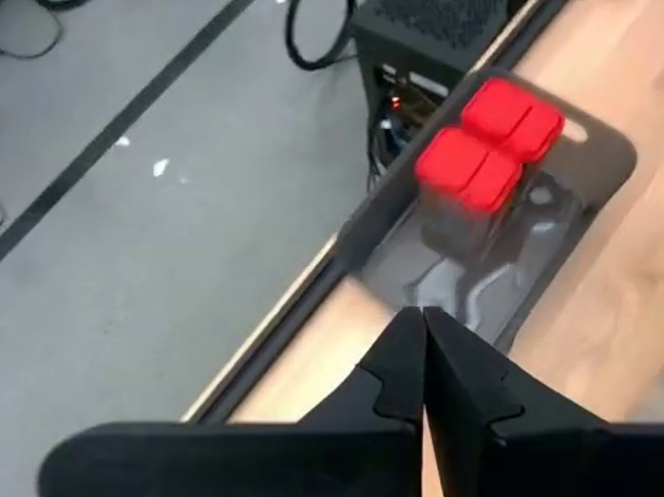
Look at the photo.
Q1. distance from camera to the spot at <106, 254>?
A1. 1.47 metres

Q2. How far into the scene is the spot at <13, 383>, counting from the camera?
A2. 1.41 metres

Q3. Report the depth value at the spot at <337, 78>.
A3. 1.50 metres

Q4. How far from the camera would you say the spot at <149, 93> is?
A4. 1.63 metres

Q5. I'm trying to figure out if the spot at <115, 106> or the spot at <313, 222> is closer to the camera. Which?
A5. the spot at <313, 222>

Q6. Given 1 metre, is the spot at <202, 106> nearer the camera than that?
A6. no

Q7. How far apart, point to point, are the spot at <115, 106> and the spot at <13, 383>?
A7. 0.92 metres

